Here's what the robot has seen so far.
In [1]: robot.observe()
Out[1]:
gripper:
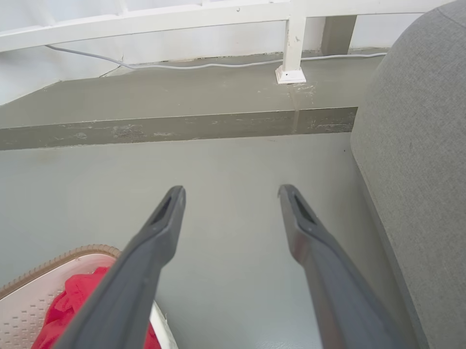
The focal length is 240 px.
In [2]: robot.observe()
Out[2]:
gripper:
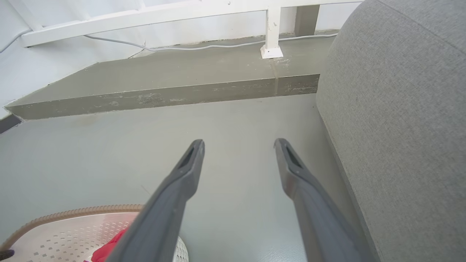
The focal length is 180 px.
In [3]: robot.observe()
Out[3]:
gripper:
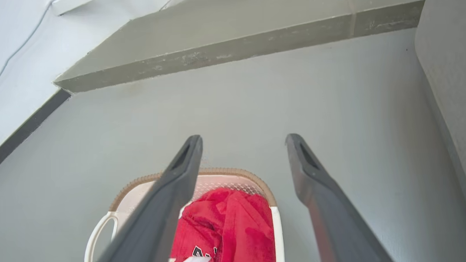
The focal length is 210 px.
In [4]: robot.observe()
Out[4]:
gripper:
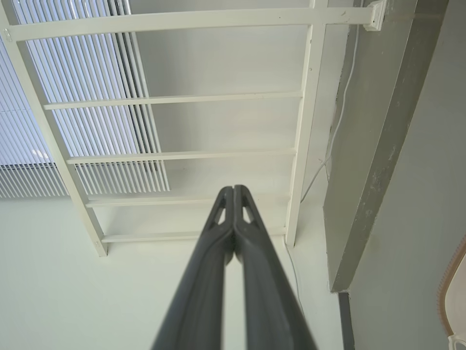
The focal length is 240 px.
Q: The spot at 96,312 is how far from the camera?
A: Approximately 98.6 cm
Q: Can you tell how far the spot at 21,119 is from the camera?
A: Approximately 95.9 cm
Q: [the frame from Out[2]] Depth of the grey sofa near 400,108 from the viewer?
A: Approximately 18.3 cm
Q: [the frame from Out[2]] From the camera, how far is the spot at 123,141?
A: Approximately 54.5 cm
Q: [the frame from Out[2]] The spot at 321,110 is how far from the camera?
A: Approximately 37.5 cm
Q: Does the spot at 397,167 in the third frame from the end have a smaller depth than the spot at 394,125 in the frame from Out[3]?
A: Yes
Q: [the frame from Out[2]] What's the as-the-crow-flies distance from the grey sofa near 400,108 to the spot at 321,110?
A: Approximately 19.2 cm
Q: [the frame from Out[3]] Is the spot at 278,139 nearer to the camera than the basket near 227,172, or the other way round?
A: The basket near 227,172
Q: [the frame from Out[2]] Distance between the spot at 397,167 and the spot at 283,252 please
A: Approximately 24.0 cm
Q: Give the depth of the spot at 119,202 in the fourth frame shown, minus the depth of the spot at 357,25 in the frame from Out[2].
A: 73.0 cm
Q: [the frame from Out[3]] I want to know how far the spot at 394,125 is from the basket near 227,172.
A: Approximately 33.0 cm
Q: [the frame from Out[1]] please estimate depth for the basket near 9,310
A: Approximately 27.0 cm
